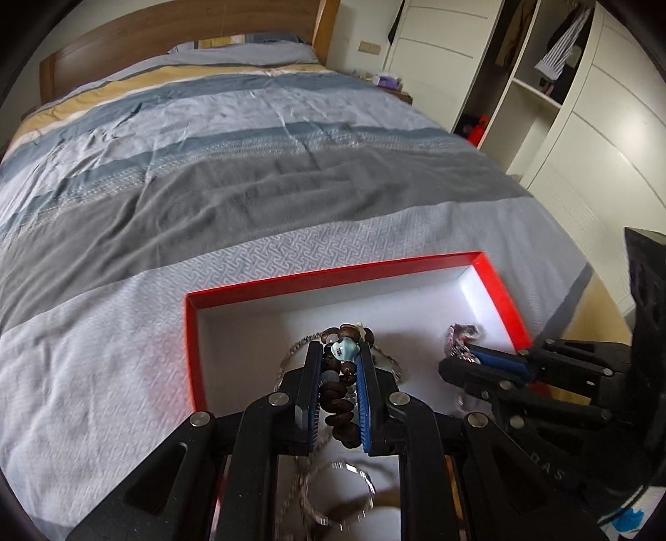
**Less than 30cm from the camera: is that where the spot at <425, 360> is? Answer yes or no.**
yes

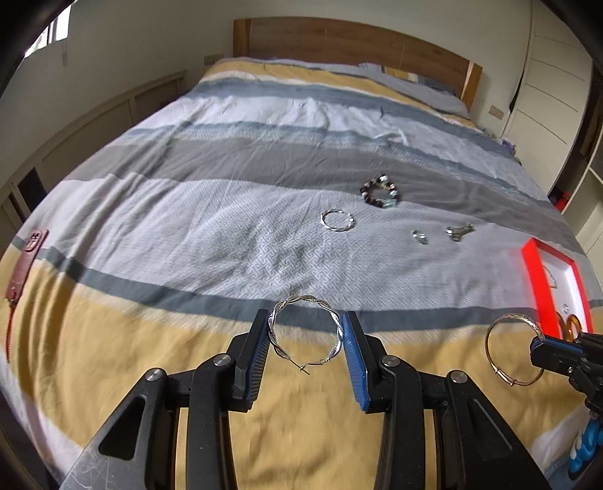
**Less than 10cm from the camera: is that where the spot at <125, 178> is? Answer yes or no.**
no

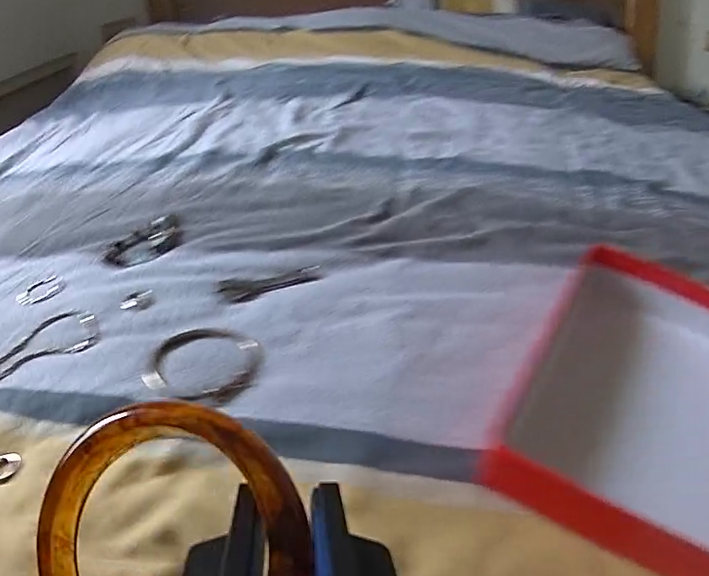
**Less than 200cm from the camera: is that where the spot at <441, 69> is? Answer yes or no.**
yes

